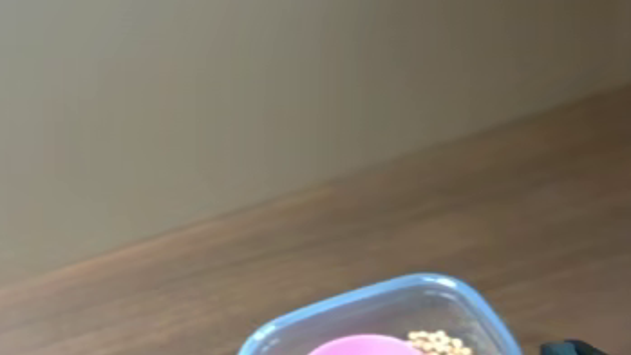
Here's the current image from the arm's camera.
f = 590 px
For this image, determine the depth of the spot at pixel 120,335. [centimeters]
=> 52.8
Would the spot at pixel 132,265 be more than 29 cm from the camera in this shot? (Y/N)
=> Y
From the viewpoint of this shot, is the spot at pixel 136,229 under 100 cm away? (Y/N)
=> Y
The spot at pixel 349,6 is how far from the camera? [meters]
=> 0.617
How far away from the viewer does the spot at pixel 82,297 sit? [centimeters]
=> 59.7
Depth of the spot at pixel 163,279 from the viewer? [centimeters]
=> 59.1
